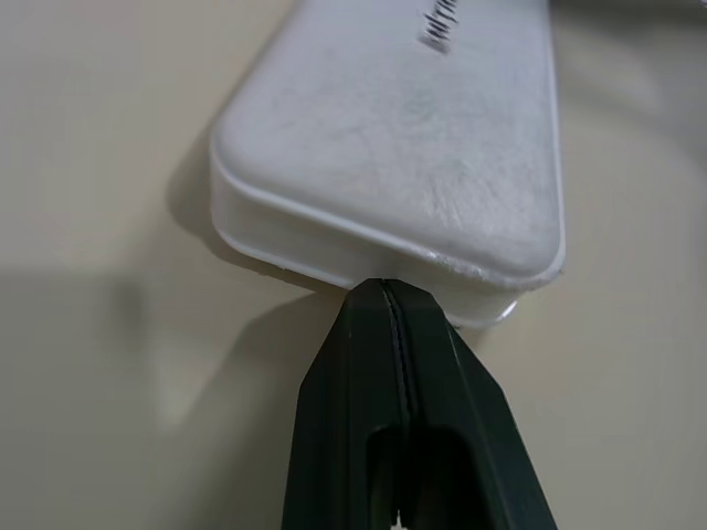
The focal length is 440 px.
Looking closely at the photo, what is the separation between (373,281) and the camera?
3.50 inches

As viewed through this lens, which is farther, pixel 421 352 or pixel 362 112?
pixel 362 112

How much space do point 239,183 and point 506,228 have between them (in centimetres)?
5.3

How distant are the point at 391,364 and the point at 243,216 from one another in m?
0.045

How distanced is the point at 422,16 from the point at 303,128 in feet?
0.204

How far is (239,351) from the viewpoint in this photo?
3.70 inches

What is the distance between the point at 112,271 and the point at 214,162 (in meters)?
0.036

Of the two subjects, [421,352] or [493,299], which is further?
[493,299]

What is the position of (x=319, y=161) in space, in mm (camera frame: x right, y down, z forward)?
(-7, -20, 85)

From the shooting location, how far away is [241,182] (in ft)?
0.272

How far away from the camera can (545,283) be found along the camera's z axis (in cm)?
8.8

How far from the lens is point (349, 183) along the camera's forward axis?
0.083m

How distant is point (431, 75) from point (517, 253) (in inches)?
2.05

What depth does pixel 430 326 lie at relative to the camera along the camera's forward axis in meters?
0.070

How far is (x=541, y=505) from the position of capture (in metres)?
0.054

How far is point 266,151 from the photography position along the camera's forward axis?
0.084 m

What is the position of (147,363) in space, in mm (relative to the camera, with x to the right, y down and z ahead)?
(-42, 20, 89)

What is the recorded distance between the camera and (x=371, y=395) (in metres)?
0.058

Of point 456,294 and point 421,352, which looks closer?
point 421,352

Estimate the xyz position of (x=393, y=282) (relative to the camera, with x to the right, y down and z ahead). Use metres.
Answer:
(0.008, 0.003, 0.088)

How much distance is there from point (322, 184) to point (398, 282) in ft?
0.081
